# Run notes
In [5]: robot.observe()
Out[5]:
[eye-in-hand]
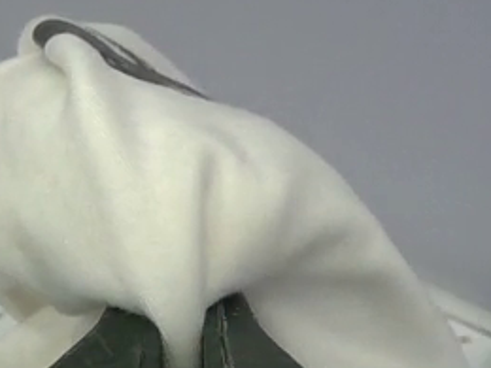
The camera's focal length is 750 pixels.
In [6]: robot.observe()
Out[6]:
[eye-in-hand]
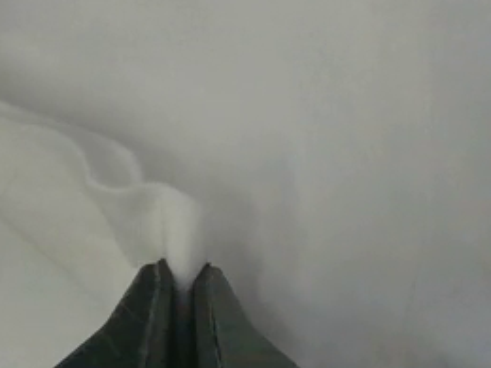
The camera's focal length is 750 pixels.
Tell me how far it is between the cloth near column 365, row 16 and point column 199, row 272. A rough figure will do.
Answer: 7 centimeters
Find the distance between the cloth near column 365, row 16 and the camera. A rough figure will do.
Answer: 17 centimeters
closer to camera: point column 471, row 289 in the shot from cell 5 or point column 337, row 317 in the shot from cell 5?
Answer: Point column 337, row 317 in the shot from cell 5
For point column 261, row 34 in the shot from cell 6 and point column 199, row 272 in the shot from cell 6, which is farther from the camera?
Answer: Point column 261, row 34 in the shot from cell 6
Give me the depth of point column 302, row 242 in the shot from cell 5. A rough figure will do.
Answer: 13 centimeters
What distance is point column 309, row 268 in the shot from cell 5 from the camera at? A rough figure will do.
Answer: 14 centimeters
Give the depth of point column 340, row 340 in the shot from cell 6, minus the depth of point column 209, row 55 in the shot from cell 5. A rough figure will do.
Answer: -49 centimeters
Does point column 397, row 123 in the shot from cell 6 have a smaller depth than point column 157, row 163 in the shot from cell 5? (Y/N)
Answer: N
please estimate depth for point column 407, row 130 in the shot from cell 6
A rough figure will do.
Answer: 16 centimeters
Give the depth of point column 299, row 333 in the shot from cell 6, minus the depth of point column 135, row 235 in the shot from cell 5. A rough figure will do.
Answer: 5 centimeters
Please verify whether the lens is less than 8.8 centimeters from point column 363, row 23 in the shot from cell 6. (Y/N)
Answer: N
